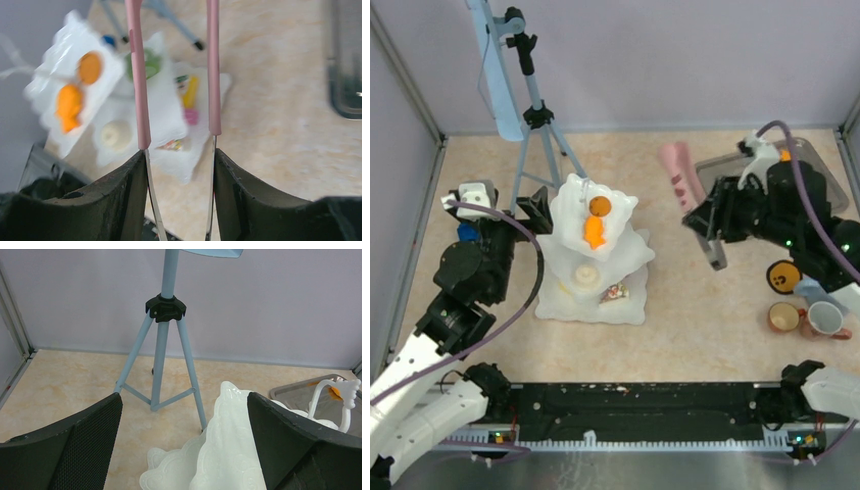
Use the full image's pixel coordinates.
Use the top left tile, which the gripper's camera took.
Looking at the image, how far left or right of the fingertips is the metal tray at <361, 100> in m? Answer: Right 0.291 m
